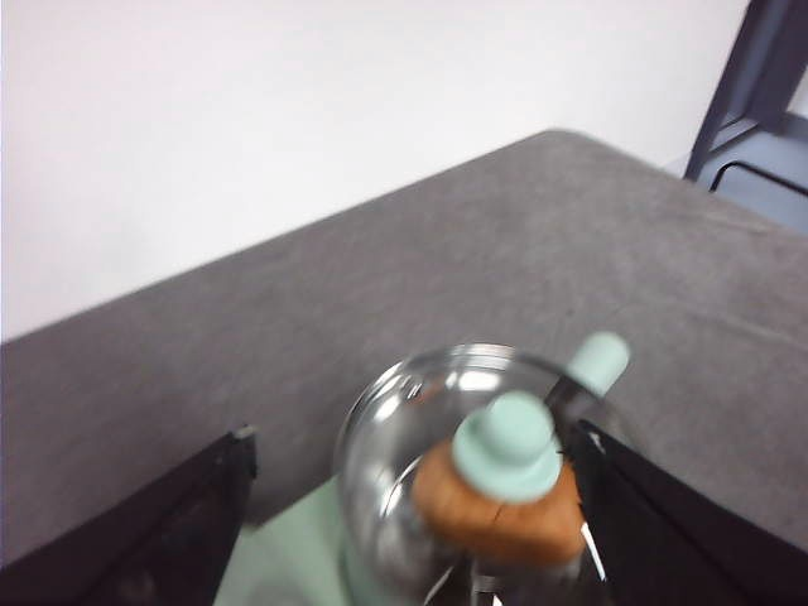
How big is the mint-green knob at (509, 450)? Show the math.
Real size ≈ 4.4 cm
Opposite edges: (483, 409), (539, 496)
Apparent size = √((539 − 483)² + (496 − 409)²) = 103 px
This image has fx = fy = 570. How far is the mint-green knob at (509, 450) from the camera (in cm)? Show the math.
Depth = focal length × real size ÷ apparent size = 570 × 4.4 ÷ 103 = 24.3 cm
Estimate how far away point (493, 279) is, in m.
0.62
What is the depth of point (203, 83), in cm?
49.8
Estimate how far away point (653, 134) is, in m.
1.20
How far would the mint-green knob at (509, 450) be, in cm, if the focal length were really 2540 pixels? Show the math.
Depth = focal length × real size ÷ apparent size = 2540 × 4.4 ÷ 103 = 108.5 cm
